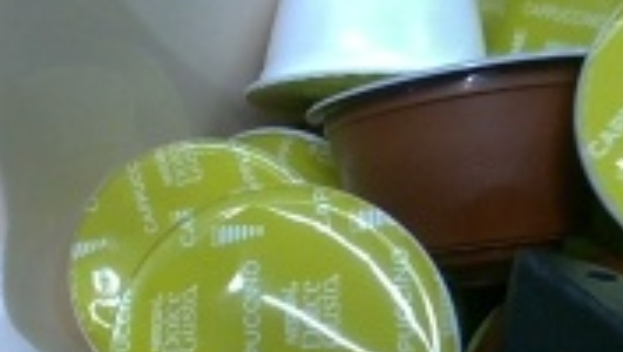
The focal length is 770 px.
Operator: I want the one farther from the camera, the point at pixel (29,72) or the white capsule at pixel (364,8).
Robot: the white capsule
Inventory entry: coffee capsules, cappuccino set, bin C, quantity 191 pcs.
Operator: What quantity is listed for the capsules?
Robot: The listed quantity is 191 pcs.
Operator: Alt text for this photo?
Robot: A close-up of a jumbled pile of coffee capsules with shiny printed lids.
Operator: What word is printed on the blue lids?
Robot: The lids are yellow-green, reading "Cappuccino".
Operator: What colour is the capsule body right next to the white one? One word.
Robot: Brown
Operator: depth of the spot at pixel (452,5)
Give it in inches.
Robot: 6.1 in
